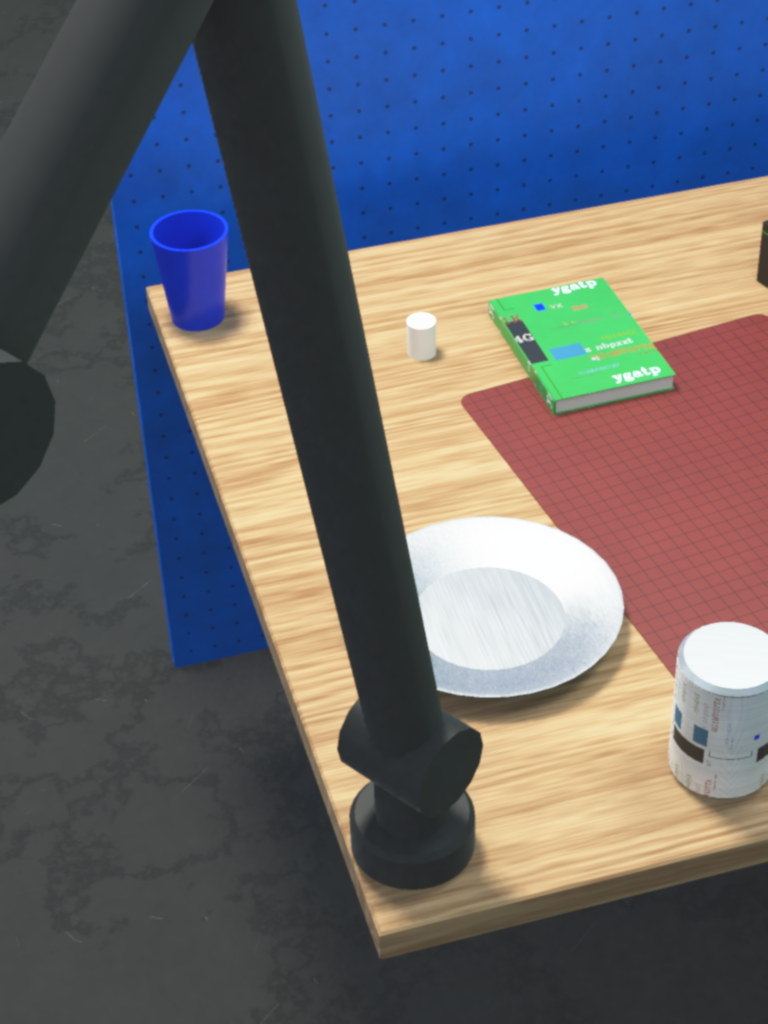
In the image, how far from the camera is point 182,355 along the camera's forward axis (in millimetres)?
1842

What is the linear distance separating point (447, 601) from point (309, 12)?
0.678m

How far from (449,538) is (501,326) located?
0.318 metres

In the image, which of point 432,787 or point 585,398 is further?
point 585,398

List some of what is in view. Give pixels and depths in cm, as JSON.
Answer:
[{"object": "can", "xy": [721, 711], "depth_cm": 133.7}, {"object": "cup", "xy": [192, 266], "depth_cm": 181.5}]

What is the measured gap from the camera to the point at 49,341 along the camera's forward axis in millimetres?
2960

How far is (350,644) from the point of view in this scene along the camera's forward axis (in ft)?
3.953

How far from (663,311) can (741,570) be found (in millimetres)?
378

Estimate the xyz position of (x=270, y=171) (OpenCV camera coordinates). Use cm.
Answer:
(-5.4, -16.2, 93.1)

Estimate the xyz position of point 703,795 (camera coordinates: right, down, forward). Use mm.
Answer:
(227, 202, 1395)

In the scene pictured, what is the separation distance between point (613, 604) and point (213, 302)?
54.3cm

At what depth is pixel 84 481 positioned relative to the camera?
2.695m

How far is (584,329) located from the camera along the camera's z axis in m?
1.825

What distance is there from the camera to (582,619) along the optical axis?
1530 mm

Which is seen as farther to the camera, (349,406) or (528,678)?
(528,678)

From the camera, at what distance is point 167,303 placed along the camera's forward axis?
6.141ft

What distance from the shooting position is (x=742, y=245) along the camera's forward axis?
196.2 centimetres

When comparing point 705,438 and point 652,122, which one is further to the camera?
point 652,122
